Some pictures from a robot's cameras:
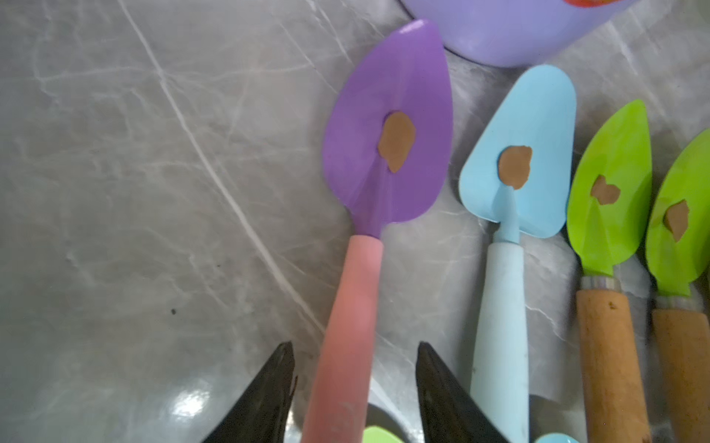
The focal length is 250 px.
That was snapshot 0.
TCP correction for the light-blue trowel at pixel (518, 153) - right by 4 inches and up by 2 inches
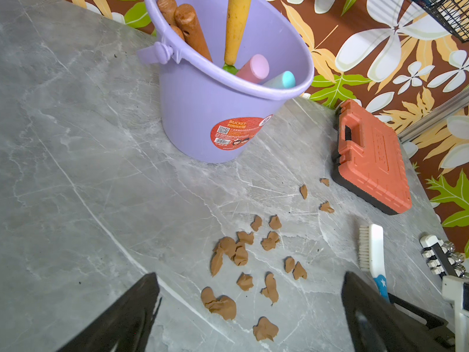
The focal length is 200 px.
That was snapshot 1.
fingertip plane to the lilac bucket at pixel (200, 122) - 7 inches
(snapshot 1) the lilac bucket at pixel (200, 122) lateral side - left
